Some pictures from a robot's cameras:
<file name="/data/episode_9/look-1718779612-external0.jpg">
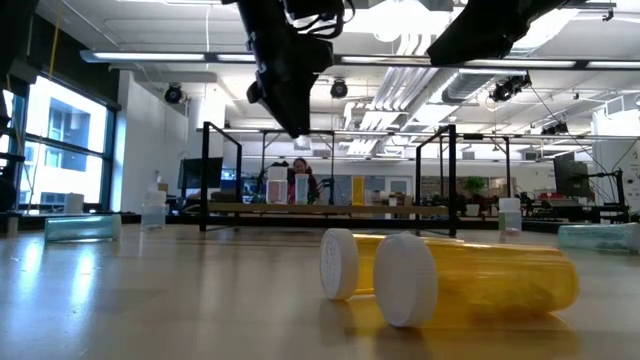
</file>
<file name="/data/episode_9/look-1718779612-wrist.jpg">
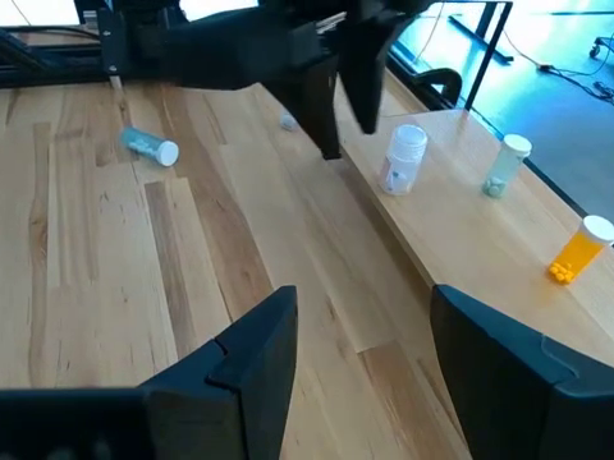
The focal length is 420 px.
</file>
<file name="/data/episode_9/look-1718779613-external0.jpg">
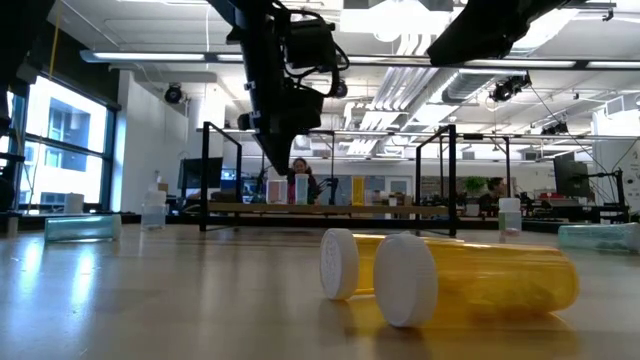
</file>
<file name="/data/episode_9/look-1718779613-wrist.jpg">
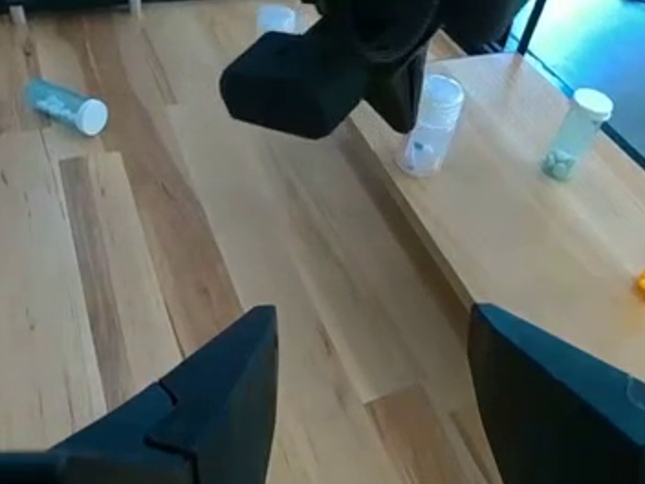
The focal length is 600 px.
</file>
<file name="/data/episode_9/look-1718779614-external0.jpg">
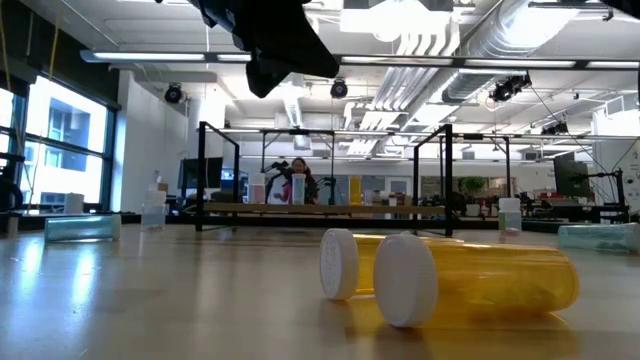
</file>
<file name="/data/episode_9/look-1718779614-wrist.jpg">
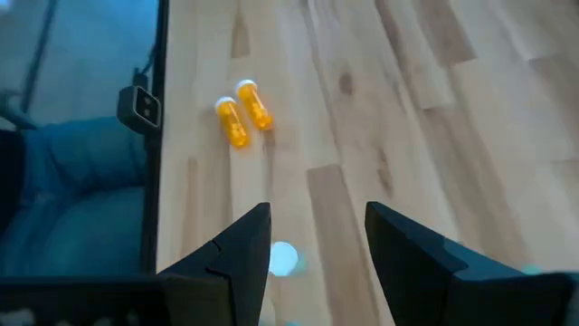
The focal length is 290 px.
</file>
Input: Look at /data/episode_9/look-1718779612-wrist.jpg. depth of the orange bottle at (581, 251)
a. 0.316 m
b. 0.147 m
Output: a.
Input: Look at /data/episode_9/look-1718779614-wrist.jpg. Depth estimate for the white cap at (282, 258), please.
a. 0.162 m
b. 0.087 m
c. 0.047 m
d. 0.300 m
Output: d.
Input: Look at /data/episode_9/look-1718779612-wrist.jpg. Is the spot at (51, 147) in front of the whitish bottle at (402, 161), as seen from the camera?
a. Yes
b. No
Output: b.
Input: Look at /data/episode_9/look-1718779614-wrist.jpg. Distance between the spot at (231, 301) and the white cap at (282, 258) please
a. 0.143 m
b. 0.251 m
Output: b.
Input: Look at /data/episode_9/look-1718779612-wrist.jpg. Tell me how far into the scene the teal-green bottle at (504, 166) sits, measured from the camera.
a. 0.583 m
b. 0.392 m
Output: b.
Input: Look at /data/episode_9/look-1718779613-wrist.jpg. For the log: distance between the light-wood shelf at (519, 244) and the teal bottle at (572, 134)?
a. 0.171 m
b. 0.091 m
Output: b.
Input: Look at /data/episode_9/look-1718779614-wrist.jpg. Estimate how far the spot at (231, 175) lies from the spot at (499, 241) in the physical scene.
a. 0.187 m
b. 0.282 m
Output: b.
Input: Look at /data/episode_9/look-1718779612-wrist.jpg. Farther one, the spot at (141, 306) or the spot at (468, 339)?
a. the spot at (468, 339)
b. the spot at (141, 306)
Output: b.
